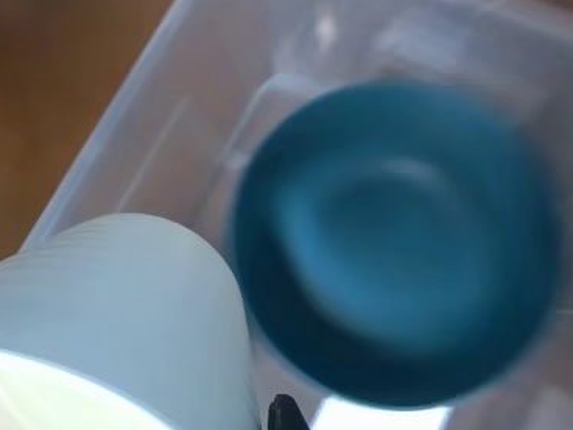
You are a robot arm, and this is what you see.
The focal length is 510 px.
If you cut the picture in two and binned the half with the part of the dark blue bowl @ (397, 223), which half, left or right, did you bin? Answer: Right.
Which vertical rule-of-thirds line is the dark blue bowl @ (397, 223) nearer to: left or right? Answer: Right.
